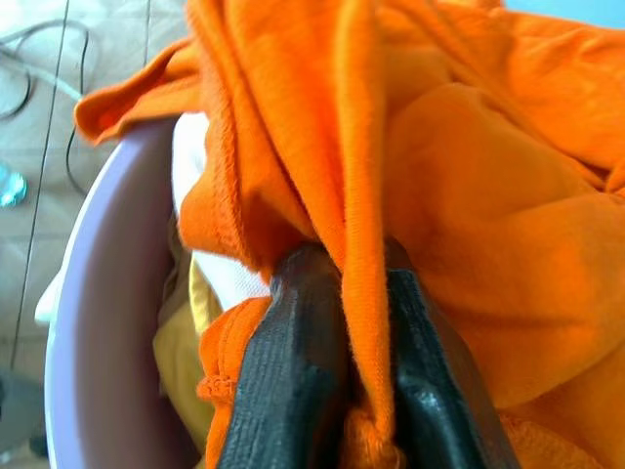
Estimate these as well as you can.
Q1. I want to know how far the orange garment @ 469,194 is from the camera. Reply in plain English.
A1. From the lens, the orange garment @ 469,194 is about 9.8 centimetres away.

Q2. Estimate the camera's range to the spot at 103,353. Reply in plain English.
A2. Relative to the camera, the spot at 103,353 sits at a depth of 17.1 centimetres.

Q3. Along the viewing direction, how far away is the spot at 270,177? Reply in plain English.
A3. The camera is separated from the spot at 270,177 by 7.7 centimetres.

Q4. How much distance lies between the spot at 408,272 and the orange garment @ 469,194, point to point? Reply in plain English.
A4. Going straight from the spot at 408,272 to the orange garment @ 469,194 covers 4.0 centimetres.

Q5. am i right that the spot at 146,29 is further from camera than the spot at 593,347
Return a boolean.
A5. True

